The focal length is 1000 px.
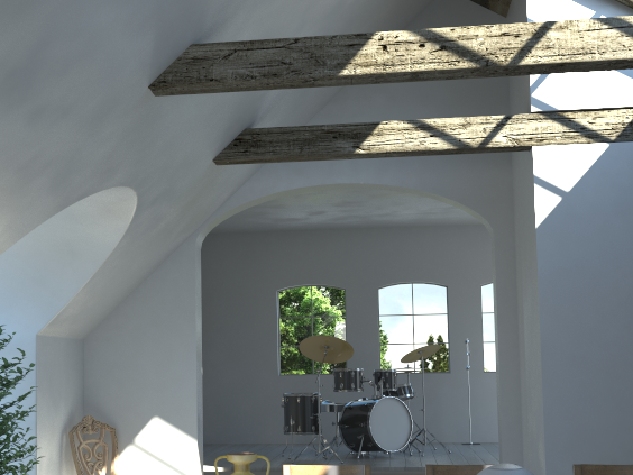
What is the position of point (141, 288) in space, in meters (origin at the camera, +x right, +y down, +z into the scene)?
(-1.55, 0.45, 8.73)

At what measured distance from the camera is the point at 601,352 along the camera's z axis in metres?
7.11

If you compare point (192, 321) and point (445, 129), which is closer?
point (445, 129)

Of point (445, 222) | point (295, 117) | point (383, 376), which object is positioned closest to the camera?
point (295, 117)

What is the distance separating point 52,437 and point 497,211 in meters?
4.14

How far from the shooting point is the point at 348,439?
37.4 feet

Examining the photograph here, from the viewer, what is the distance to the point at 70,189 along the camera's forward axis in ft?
19.2

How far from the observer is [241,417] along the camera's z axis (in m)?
13.6

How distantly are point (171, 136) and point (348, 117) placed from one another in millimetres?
2647

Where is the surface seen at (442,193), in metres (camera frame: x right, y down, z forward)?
(1.07, -0.37, 8.62)

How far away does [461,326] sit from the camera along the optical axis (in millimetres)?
13565

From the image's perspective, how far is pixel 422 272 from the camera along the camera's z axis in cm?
1371

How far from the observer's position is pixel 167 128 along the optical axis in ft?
20.7

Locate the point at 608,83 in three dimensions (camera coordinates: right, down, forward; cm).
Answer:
(209, -110, 735)

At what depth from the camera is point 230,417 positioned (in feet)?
44.8

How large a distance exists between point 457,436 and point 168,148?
26.4 ft

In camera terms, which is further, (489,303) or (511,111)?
(489,303)

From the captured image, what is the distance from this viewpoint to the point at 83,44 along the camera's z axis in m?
4.64

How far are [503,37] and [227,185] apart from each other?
3.48m

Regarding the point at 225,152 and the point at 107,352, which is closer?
the point at 225,152

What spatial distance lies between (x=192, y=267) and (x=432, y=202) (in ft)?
13.3

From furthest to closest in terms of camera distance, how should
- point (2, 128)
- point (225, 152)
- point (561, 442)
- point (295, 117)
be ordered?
point (295, 117)
point (225, 152)
point (561, 442)
point (2, 128)

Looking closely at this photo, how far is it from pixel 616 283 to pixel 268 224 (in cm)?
666
